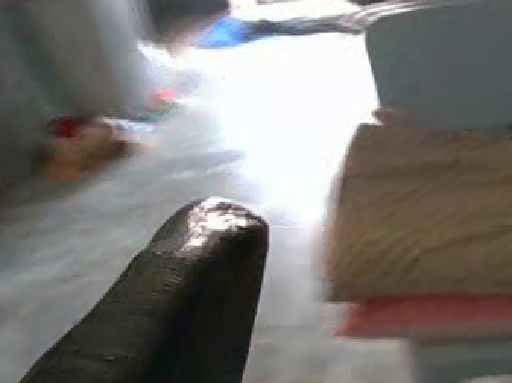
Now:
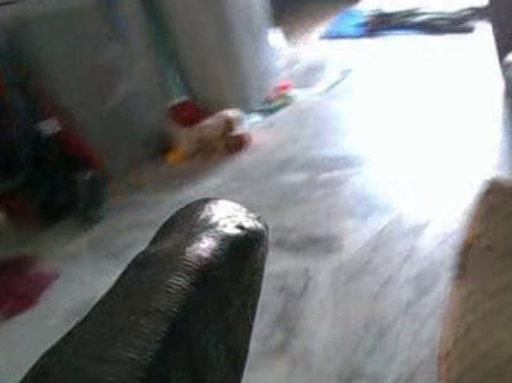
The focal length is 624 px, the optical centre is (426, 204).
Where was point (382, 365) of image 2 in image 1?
[284, 318]
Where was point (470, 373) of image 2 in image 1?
[352, 267]
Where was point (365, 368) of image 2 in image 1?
[269, 324]
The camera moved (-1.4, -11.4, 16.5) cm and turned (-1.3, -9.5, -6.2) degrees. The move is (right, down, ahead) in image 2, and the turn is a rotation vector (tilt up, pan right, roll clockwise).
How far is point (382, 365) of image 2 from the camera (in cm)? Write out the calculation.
Match in image 1: (284, 318)
Lens distortion: small
Without the rotation = (284, 318) rotated by (1.3, 9.5, 6.2) degrees = (380, 291)
Shift in y = 291 - 365 = -74 px
Pixels from centre = 291 - 204 = 87 px
Depth = (focal length * move down - pixels from centre * move ahead) / shift = (624 * (-11.4) - 87 * 16.5) / (-74) = (-7113.6 - 1435.5) / (-74) = -8549.1 / (-74) = 115.5 cm
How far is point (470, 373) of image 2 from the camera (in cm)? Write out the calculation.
Match in image 1: (352, 267)
Lens distortion: small
Without the rotation = (352, 267) rotated by (1.3, 9.5, 6.2) degrees = (450, 250)
Shift in y = 250 - 373 = -123 px
Pixels from centre = 250 - 204 = 46 px
Depth = (focal length * move down - pixels from centre * move ahead) / shift = (624 * (-11.4) - 46 * 16.5) / (-123) = (-7113.6 - 759) / (-123) = -7872.6 / (-123) = 64.0 cm
